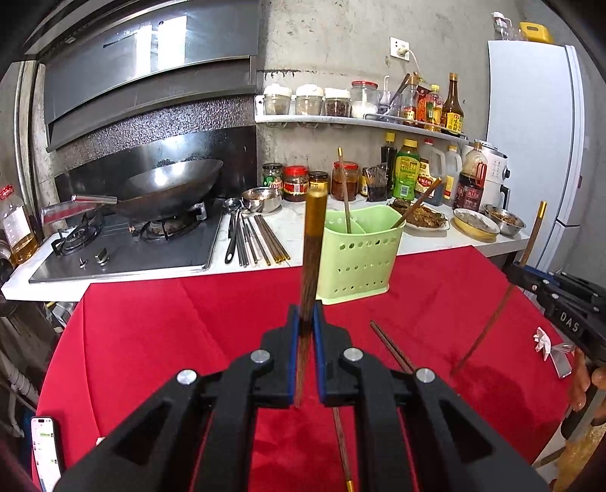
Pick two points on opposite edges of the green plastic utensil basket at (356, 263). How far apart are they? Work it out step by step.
True size ≈ 16.0 cm
Opposite edges: (355, 299), (365, 207)
Size in the image = √((365 − 355)² + (299 − 207)²) = 93 px
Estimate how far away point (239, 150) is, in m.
0.71
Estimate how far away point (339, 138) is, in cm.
74.7
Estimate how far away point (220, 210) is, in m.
0.69
